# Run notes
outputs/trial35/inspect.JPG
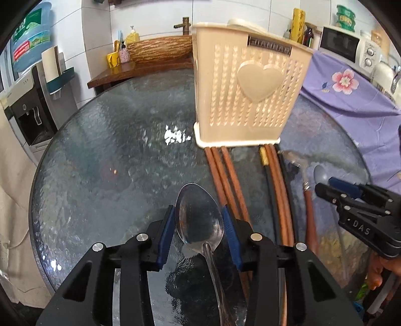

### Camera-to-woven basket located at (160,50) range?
Around 0.547 m.

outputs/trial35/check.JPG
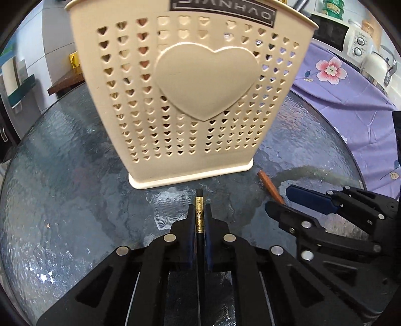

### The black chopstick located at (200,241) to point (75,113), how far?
Around 0.322 m.

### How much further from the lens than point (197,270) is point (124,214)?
Around 0.025 m.

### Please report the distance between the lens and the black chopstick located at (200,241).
Around 0.111 m.

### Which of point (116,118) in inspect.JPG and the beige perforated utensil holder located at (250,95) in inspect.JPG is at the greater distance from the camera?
Point (116,118) in inspect.JPG.

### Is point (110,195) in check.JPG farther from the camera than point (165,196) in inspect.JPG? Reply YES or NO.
NO.

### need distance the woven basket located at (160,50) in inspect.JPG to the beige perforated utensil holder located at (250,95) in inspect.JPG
Around 0.662 m.

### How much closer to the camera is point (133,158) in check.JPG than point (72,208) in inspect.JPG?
0.033 m.

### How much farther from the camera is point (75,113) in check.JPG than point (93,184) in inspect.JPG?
0.053 m.

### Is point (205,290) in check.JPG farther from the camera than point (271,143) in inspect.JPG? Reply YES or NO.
NO.

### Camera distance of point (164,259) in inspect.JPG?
Around 0.072 m.

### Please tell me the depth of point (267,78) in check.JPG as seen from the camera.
Around 0.076 m.

